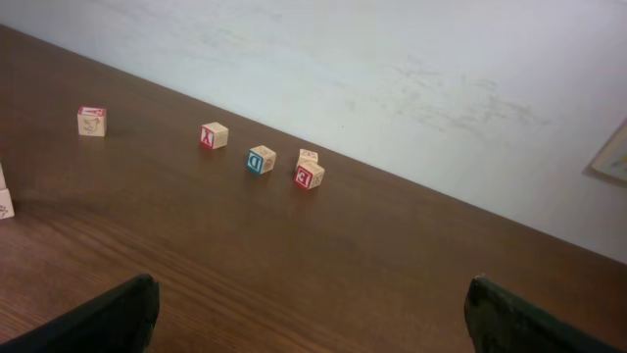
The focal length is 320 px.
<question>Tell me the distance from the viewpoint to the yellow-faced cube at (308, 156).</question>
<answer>20.1 inches</answer>
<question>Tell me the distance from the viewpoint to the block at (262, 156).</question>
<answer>18.4 inches</answer>
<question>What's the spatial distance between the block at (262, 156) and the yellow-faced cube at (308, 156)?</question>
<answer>3.1 inches</answer>
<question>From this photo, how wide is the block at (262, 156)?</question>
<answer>1.6 inches</answer>
